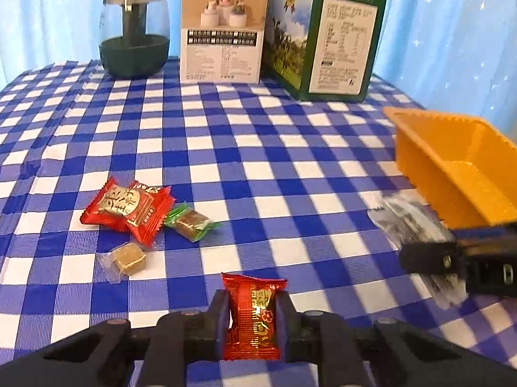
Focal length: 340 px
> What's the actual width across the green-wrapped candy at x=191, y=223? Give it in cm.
It's about 2.3 cm across.
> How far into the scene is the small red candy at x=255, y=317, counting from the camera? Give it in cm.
14.1 cm or so.
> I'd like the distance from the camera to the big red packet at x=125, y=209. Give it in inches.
Roughly 9.7 in from the viewpoint.
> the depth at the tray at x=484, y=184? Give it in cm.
It's 38.9 cm away.
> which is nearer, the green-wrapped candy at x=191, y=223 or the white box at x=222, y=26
Looks like the green-wrapped candy.
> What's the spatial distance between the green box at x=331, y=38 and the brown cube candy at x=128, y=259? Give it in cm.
Somewhere around 40.7 cm.
